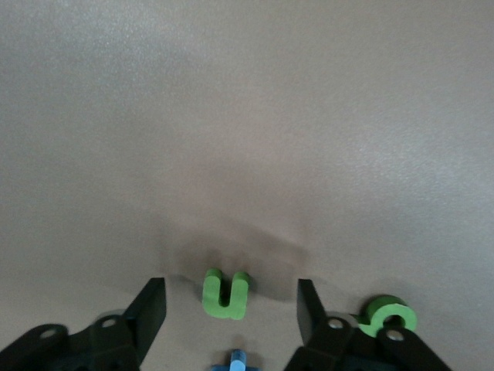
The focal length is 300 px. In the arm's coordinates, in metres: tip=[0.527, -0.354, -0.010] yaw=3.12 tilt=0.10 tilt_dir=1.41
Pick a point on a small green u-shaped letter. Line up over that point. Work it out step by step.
Small green u-shaped letter: at (225, 311)
Spot straight below the gripper: (230, 302)
Error right in the picture: about -0.002 m
Error up in the picture: about 0.001 m
Picture right, in the arm's axes = (cos(yaw), sin(yaw)) = (cos(3.12), sin(3.12)) = (-1.000, 0.022)
Picture up, in the arm's axes = (-sin(yaw), cos(yaw)) = (-0.022, -1.000)
Move = error right * picture right + error up * picture up = -0.002 * (-1.000, 0.022) + 0.001 * (-0.022, -1.000) = (0.002, -0.001) m
New position = tip + move = (0.527, -0.354) + (0.002, -0.001) = (0.529, -0.355) m
Length of the move = sqrt(0.002^2 + (-0.001)^2) = 0.002 m
Lined up before the move (within 0.02 m)? 0.002 < 0.02, so yes
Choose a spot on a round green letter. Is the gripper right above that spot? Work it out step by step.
Round green letter: at (385, 316)
Spot straight below the gripper: (230, 302)
Error right in the picture: about 0.081 m
Error up in the picture: about -0.005 m
Picture right, in the arm's axes = (cos(yaw), sin(yaw)) = (cos(3.12), sin(3.12)) = (-1.000, 0.022)
Picture up, in the arm's axes = (-sin(yaw), cos(yaw)) = (-0.022, -1.000)
Move = error right * picture right + error up * picture up = 0.081 * (-1.000, 0.022) + (-0.005) * (-0.022, -1.000) = (-0.081, 0.007) m
New position = tip + move = (0.527, -0.354) + (-0.081, 0.007) = (0.446, -0.347) m
Length of the move = sqrt((-0.081)^2 + 0.007^2) = 0.081 m
Lined up (within 0.02 m)? 0.081 >= 0.02, so no
